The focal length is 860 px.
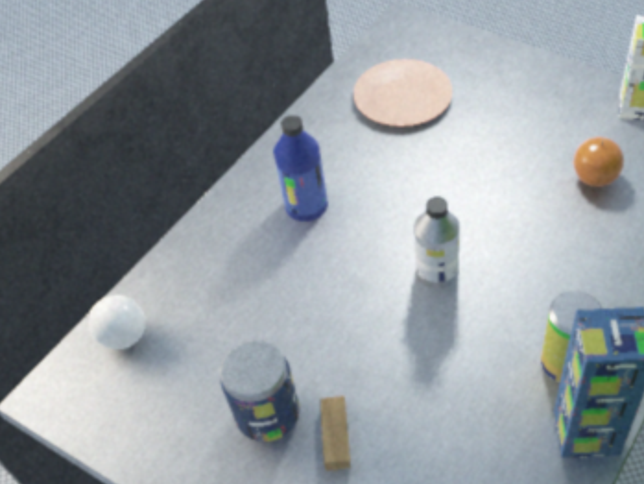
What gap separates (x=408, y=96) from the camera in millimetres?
1468

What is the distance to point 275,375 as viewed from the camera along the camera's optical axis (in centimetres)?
101.3

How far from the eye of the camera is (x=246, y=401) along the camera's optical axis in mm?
1013

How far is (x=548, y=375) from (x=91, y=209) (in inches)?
30.84

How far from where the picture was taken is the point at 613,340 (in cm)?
86.6

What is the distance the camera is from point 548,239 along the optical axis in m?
1.244

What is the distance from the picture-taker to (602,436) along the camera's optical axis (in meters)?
0.980

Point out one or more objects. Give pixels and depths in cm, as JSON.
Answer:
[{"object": "ball", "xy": [117, 322], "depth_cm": 115.2}, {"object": "bottle", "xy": [436, 244], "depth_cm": 113.5}]

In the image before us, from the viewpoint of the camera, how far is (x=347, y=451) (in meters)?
1.040

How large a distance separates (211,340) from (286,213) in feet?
0.808

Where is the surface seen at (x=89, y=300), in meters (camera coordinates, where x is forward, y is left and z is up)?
(1.516, 0.398, -0.102)

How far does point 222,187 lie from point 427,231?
39.3 cm

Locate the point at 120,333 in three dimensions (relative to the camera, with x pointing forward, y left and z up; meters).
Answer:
(1.156, 0.264, -0.122)

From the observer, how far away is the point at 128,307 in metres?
1.166
